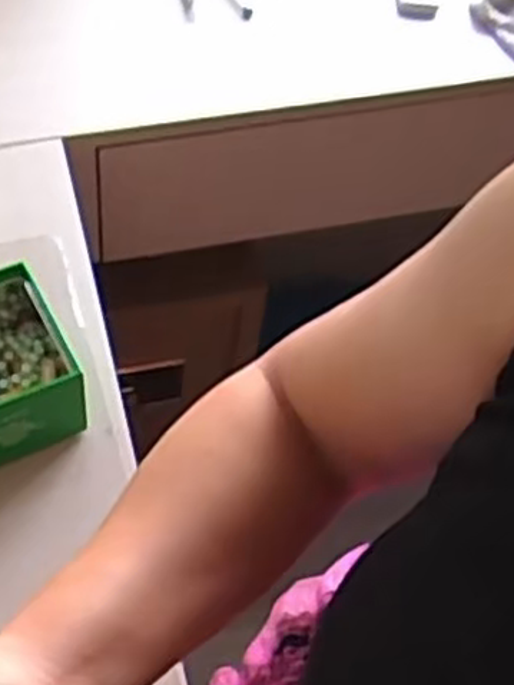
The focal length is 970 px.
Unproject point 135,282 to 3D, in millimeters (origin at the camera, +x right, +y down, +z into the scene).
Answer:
(-138, -68, 1088)

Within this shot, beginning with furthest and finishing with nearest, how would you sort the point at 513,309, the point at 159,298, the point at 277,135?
the point at 159,298 → the point at 277,135 → the point at 513,309

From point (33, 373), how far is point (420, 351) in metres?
0.376

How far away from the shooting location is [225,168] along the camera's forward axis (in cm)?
89.7

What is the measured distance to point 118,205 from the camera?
89.8 cm

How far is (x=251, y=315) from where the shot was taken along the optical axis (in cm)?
122.9

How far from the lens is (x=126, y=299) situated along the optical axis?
1.109 m

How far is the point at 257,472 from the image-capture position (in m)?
0.412

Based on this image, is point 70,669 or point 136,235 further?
point 136,235

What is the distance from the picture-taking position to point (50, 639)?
0.353 m

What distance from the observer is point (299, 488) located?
1.374 ft

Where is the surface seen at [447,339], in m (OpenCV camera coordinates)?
(0.061, -0.001, 0.321)

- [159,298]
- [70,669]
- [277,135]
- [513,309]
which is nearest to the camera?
[513,309]

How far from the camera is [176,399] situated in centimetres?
132.7

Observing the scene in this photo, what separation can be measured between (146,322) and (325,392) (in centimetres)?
79.2

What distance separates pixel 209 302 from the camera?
117.0cm

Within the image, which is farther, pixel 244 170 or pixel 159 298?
pixel 159 298

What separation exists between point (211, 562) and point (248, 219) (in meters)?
0.614

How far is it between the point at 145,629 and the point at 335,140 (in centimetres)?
63.0

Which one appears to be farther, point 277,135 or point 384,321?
point 277,135

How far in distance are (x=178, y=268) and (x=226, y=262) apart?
61mm

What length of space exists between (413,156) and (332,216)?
101 mm

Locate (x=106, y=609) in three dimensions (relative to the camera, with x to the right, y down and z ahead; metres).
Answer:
(-0.058, 0.103, 0.367)
